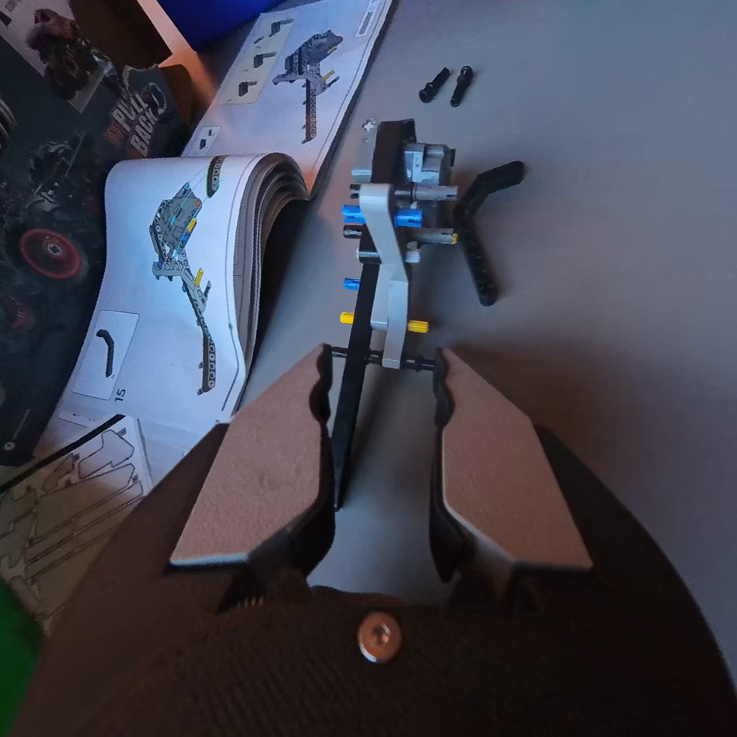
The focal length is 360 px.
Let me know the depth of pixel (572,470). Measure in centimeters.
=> 7.7 centimeters
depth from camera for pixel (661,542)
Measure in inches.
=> 4.6 inches
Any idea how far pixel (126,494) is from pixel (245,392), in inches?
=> 3.2 inches
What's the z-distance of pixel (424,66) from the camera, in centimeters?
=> 24.3 centimeters
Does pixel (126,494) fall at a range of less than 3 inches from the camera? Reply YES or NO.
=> NO
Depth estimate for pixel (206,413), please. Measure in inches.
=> 7.6 inches
